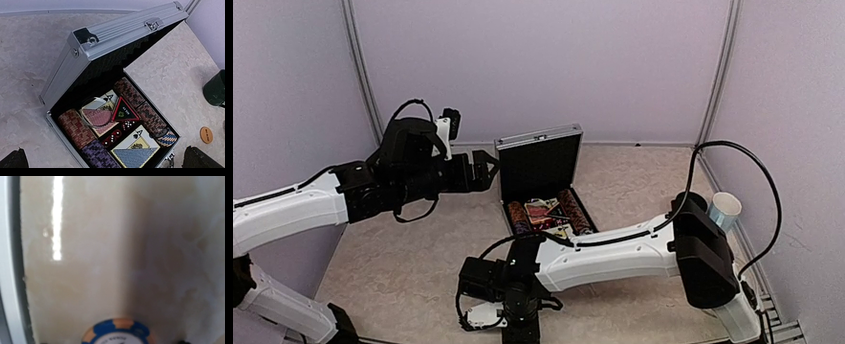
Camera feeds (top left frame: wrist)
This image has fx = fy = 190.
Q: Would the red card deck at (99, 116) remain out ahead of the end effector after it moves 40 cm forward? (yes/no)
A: No.
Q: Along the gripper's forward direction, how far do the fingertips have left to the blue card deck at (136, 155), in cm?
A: 16.0 cm.
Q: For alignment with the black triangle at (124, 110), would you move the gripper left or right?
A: Right.
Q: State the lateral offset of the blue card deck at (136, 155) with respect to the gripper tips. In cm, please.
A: Right: 6.5 cm.
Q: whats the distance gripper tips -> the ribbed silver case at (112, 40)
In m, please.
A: 0.111 m.
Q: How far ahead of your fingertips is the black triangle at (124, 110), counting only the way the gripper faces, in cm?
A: 23.6 cm.
